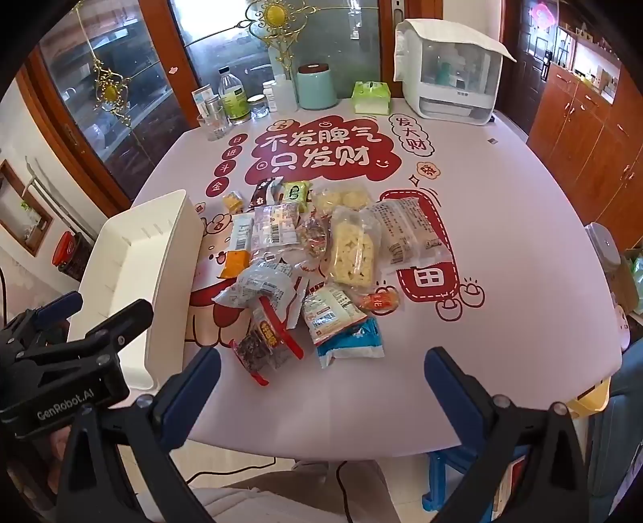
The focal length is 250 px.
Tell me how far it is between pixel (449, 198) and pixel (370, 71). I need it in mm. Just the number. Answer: 546
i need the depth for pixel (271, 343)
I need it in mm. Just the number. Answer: 260
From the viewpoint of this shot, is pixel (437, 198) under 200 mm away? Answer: No.
